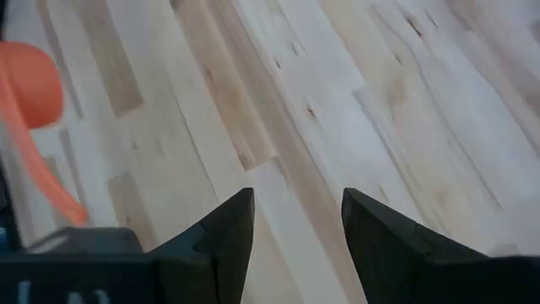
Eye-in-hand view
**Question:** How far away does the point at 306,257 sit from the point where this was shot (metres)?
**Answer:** About 0.30 m

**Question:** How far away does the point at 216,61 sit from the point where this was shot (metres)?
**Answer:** About 0.36 m

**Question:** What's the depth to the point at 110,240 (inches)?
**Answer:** About 12 in

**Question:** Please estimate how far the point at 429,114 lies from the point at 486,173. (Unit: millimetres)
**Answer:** About 84 mm

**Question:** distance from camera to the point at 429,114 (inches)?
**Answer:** About 12 in

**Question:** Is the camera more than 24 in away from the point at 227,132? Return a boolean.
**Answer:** False

